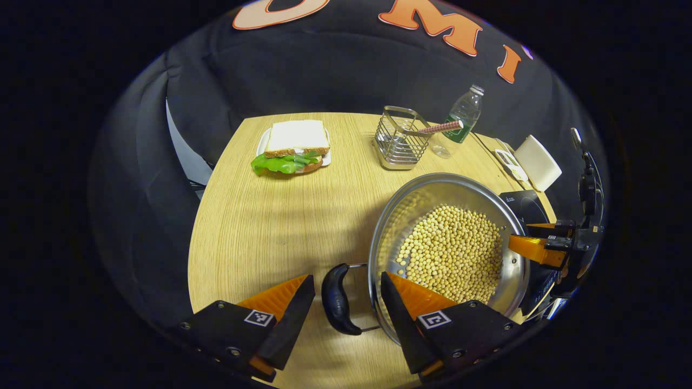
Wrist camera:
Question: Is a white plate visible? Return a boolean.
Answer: True

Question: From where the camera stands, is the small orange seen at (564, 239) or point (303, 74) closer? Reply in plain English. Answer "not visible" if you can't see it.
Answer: not visible

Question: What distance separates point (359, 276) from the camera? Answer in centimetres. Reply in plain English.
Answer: That's 19.9 centimeters.

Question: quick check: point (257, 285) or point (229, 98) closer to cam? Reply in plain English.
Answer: Point (257, 285) is in front.

